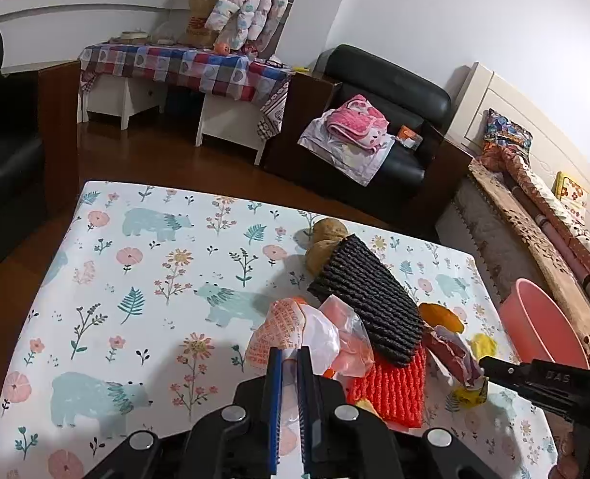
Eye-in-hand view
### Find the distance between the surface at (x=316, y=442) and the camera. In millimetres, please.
59 millimetres

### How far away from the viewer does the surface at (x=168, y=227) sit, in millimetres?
254 millimetres

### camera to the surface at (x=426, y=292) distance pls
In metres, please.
0.314 metres

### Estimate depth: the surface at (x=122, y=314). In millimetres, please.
176 millimetres

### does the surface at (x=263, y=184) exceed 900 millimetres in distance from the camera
yes

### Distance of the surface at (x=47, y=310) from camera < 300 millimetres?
yes

